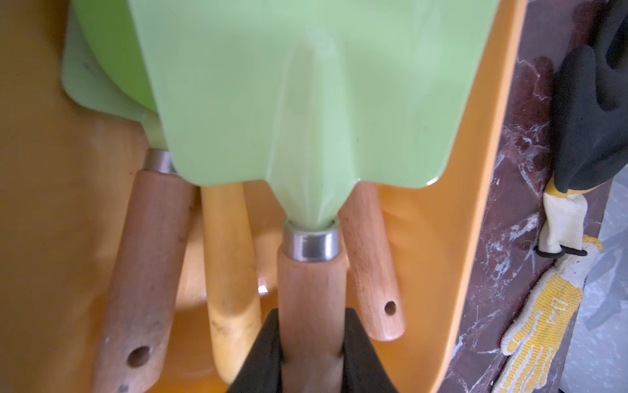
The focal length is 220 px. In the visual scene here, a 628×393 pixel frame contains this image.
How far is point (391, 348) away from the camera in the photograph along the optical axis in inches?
4.93

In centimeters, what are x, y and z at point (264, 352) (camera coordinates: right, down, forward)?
(-1.5, 4.5, 6.7)

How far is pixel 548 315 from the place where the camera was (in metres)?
0.281

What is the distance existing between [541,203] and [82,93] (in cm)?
37.2

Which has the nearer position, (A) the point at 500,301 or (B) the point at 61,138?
(B) the point at 61,138

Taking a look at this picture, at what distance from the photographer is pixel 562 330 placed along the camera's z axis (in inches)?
12.21

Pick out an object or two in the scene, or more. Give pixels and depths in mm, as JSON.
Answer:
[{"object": "yellow box", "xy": [475, 176], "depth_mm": 92}, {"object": "green shovel", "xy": [306, 102], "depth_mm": 53}]

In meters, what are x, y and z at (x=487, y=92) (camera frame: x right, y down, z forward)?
(0.069, -0.038, 0.087)

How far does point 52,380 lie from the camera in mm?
71

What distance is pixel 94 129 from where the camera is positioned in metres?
0.086

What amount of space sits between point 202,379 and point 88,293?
70 mm

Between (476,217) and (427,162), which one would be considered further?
(476,217)

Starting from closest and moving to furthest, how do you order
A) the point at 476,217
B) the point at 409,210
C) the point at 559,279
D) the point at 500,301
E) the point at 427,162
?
the point at 427,162
the point at 476,217
the point at 409,210
the point at 500,301
the point at 559,279

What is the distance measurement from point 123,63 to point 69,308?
0.083m

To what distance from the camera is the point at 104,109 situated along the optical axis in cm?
8.3

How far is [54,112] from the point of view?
0.242 feet

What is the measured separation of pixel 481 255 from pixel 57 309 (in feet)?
0.954

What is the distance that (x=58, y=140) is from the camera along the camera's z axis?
0.075 meters
